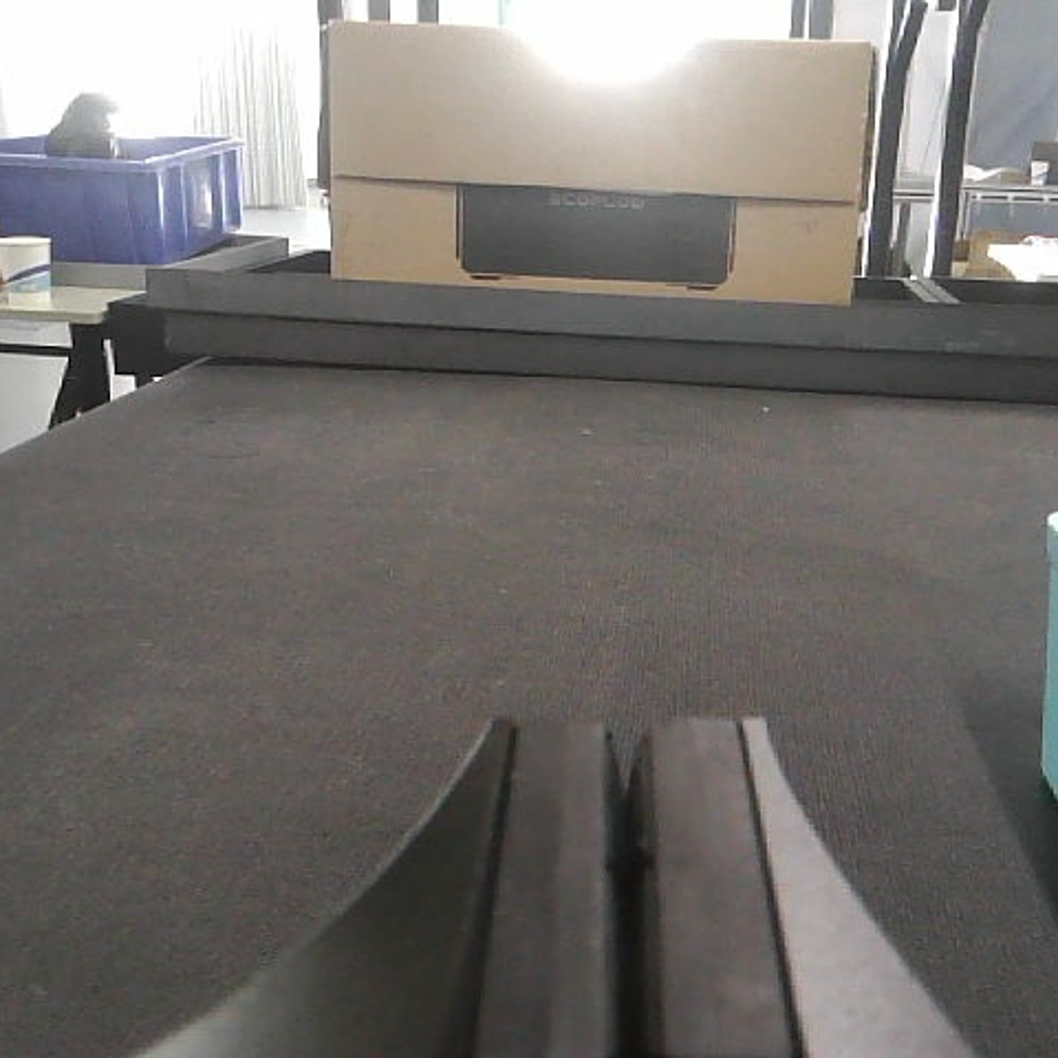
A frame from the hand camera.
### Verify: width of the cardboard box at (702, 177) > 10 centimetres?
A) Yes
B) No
A

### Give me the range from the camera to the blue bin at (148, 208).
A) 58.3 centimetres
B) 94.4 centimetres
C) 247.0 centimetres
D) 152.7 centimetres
D

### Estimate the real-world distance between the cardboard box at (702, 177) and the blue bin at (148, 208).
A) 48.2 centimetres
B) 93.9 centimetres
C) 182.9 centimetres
B

